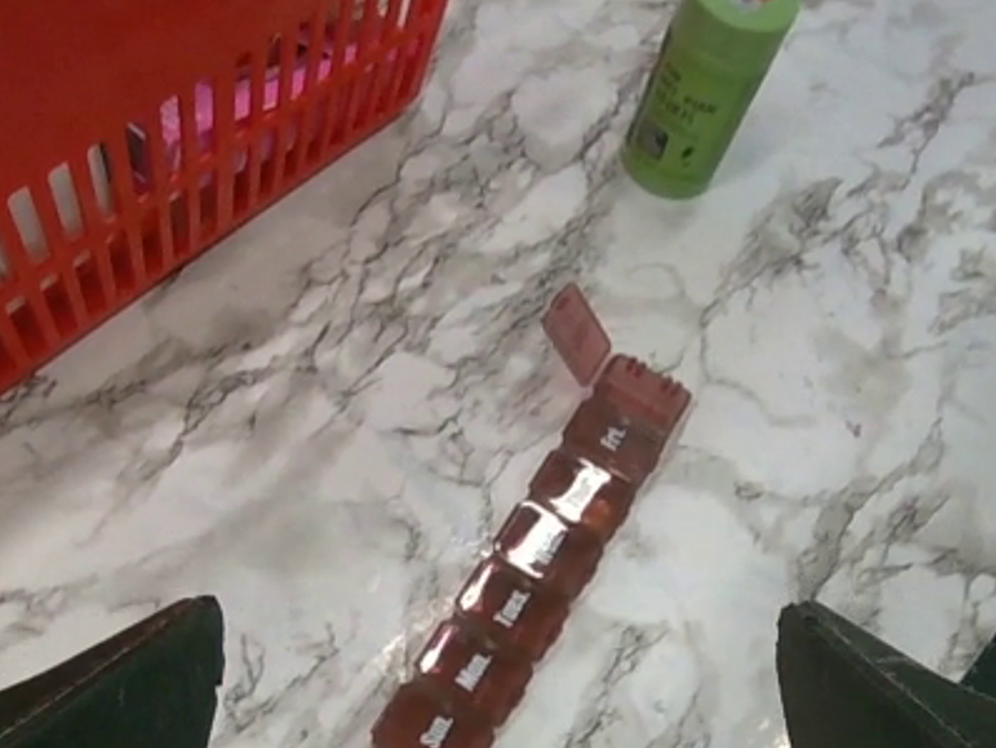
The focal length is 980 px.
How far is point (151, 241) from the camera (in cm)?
38.9
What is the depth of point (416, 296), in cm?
44.6
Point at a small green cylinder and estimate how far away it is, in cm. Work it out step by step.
Location: (709, 73)
Opposite edges: (659, 55), (755, 93)
Size in pixels = √((755 - 659)² + (93 - 55)²) = 103 px
Actual size ≈ 4.6 cm
Distance from the camera = focal length × actual size / size in pixels = 980 × 4.6 / 103 = 43.8 cm
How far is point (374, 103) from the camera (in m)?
0.442
